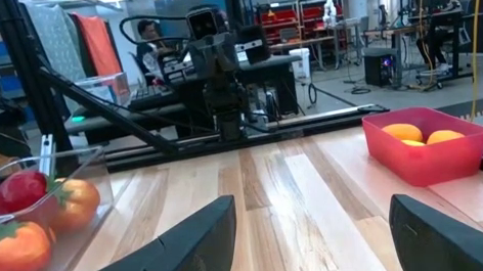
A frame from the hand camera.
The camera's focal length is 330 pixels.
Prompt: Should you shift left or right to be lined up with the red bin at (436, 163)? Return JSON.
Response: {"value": "right"}

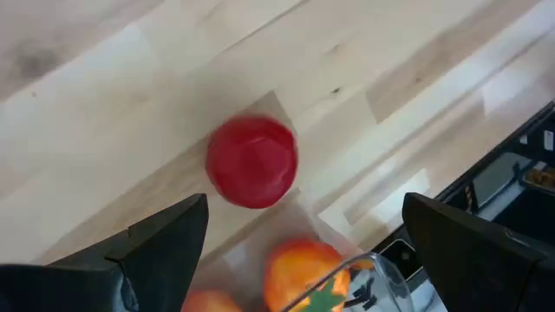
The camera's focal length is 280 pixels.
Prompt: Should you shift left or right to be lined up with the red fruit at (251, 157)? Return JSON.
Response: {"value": "left"}

